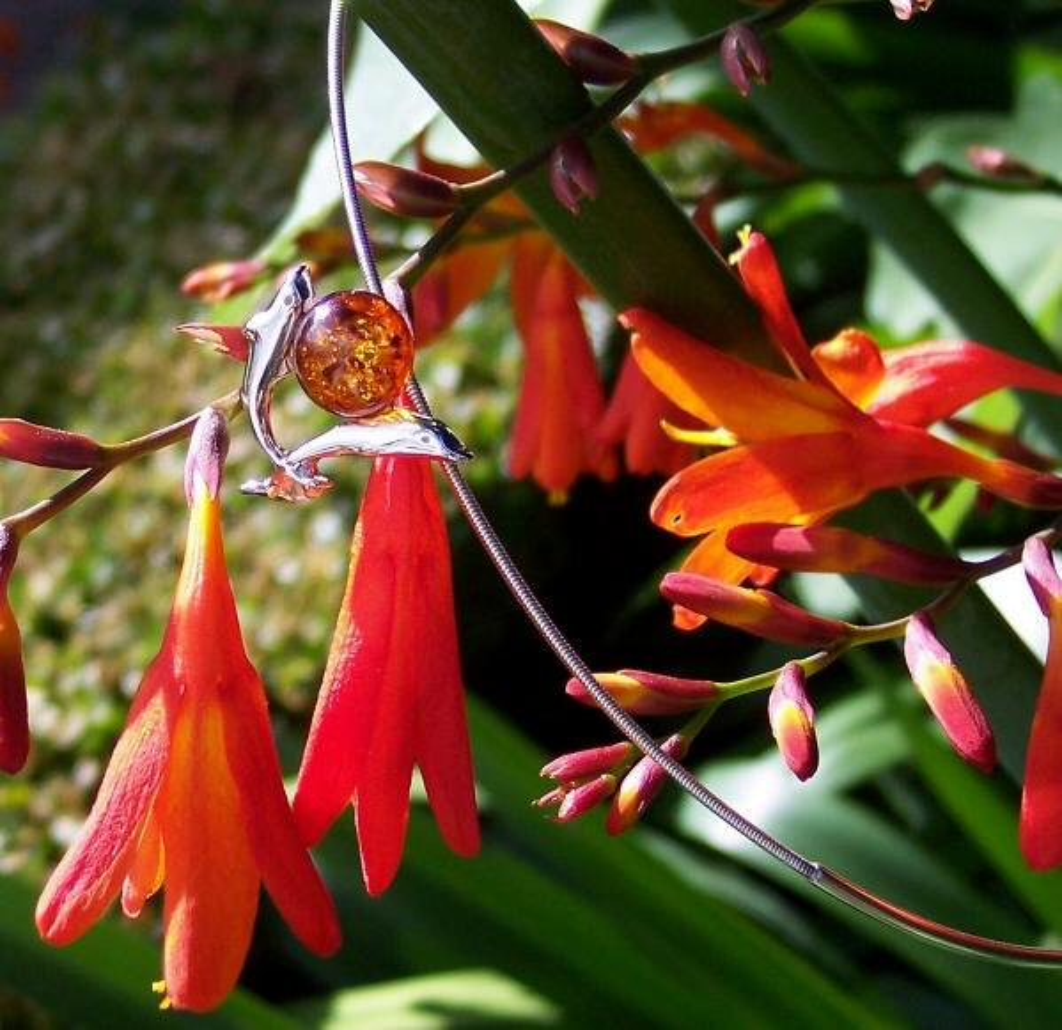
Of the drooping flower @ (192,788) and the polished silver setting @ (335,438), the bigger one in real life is the drooping flower.
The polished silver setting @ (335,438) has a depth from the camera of 0.157 m.
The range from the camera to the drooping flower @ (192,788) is 0.162 m.
